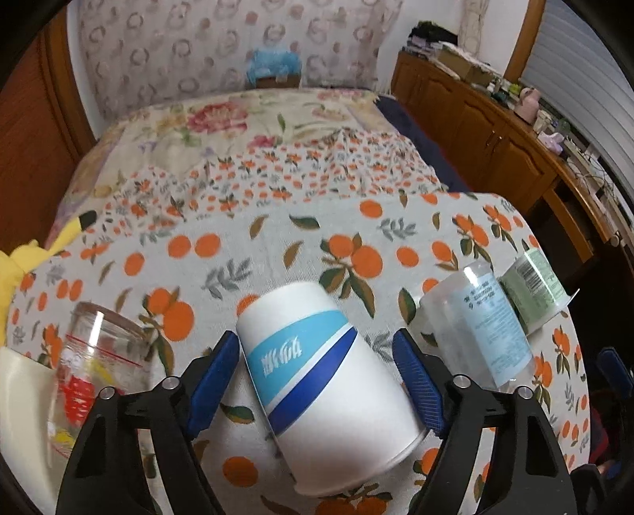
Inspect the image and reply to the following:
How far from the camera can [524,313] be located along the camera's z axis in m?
0.152

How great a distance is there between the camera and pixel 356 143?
2.424 feet

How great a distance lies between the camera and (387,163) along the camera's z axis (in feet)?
2.258

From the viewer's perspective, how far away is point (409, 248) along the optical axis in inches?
7.49

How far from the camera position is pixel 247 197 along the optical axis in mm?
562

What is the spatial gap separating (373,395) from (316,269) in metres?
0.105

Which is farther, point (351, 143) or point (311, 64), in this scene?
point (311, 64)

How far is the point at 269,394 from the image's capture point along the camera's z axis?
0.089 meters

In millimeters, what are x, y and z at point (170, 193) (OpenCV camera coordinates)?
(-361, -189, 504)

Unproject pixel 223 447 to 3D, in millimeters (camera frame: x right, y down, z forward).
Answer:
(-55, 105, 108)

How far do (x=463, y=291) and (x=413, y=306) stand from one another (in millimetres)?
51

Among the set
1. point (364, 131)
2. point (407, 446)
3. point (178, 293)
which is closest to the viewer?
point (407, 446)

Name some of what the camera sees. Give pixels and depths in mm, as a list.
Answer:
- paper cup (325, 380): 84 mm
- counter (277, 254): 175 mm

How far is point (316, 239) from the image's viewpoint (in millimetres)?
184

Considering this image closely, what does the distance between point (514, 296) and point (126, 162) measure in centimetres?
99.5

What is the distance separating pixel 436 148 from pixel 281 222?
922 mm

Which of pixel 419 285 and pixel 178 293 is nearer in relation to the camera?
pixel 178 293

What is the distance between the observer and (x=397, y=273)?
178mm
